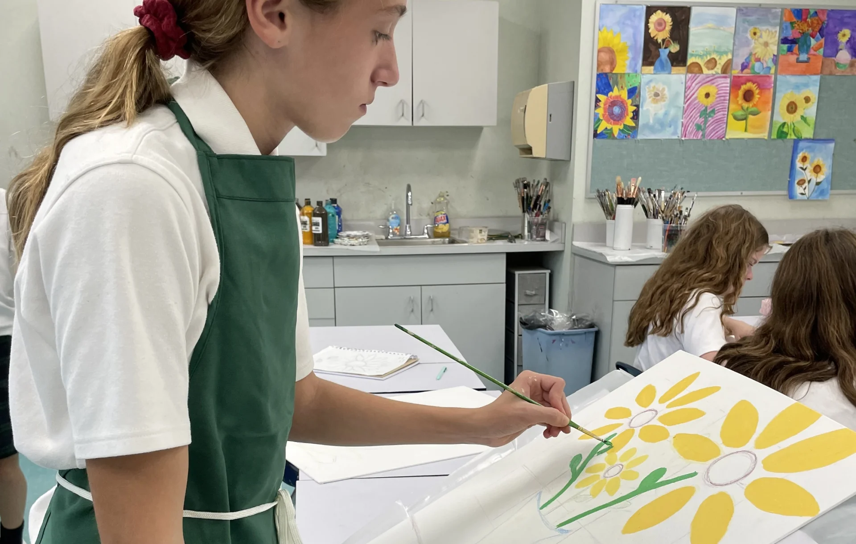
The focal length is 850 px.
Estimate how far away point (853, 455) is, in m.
1.034
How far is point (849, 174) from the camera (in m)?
4.668
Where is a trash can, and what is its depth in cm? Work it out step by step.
Location: (561, 355)
Edges: (523, 343), (591, 364)
Apparent size = sqrt((591 - 523)^2 + (364 - 343)^2) = 71 px
Actual size: about 34.4 cm
Depth = focal length * actual size / apparent size = 850 * 34.4 / 71 = 411.8 cm
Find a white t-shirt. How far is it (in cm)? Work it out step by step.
Location: (122, 287)
Edges: (67, 468), (191, 67)
Apparent size = sqrt((191 - 67)^2 + (468 - 67)^2) = 420 px
Actual size: about 42.2 cm
Depth = focal length * actual size / apparent size = 850 * 42.2 / 420 = 85.4 cm
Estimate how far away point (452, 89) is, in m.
4.495
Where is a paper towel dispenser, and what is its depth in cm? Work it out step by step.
Location: (544, 121)
Edges: (537, 157), (550, 83)
Apparent size = sqrt((550 - 537)^2 + (157 - 83)^2) = 75 px
Actual size: about 38.8 cm
Depth = focal length * actual size / apparent size = 850 * 38.8 / 75 = 439.7 cm
